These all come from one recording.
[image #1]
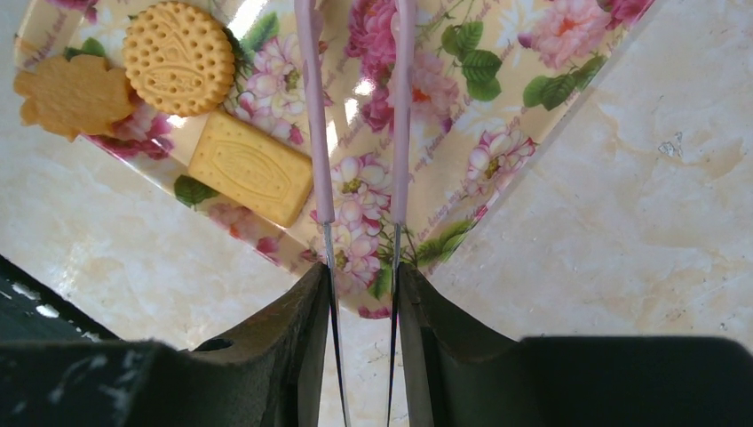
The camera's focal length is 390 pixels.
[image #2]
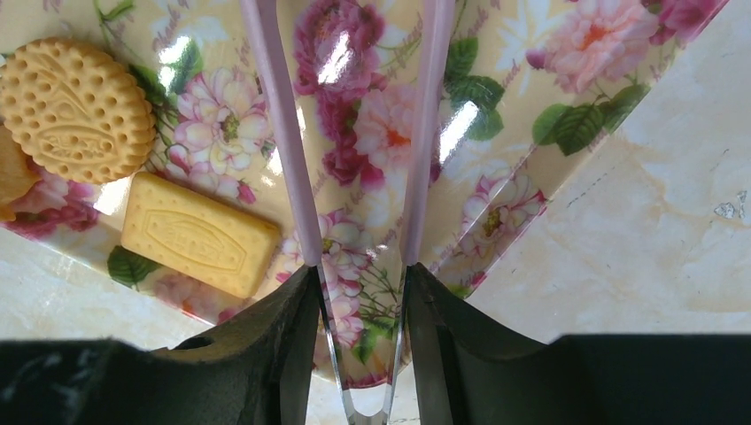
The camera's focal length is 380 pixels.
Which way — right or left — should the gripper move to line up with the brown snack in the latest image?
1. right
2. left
2
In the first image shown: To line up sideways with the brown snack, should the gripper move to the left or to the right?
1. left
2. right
1
